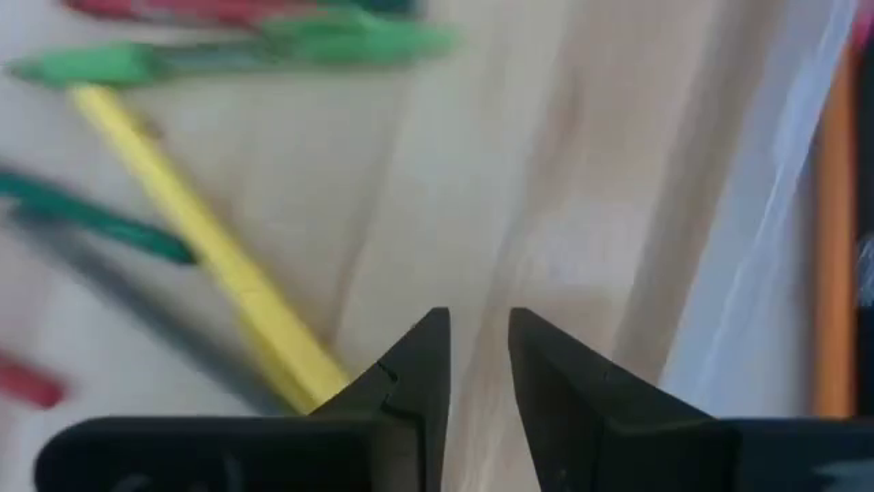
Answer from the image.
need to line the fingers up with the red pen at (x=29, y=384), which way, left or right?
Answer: Relative to my fingers, the red pen at (x=29, y=384) is on my left.
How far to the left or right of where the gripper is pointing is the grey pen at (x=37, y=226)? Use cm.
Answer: The sideways correction needed to align the end effector with the grey pen at (x=37, y=226) is 14.2 cm left.
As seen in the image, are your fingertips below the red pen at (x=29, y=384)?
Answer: No.
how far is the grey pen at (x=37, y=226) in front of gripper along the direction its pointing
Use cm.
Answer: In the gripper's forward direction, the gap from the tips to the grey pen at (x=37, y=226) measures 4.1 cm.
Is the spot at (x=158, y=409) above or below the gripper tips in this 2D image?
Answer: The spot at (x=158, y=409) appears below the gripper tips in the 2D image.
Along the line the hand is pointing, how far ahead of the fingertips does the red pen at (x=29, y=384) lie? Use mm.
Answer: Ignoring sideways offset, the red pen at (x=29, y=384) is ahead of the fingertips along the tool axis by 22 mm.
